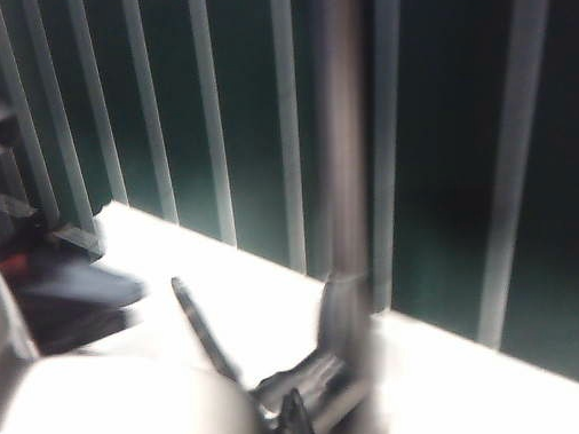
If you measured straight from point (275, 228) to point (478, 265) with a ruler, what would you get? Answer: 157 millimetres
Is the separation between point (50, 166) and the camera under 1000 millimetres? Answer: yes
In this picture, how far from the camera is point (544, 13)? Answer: 242 millimetres
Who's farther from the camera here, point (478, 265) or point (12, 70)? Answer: point (12, 70)
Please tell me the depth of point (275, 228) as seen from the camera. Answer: 407 millimetres
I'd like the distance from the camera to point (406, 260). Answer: 347 millimetres
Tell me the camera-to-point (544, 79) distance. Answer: 254 millimetres
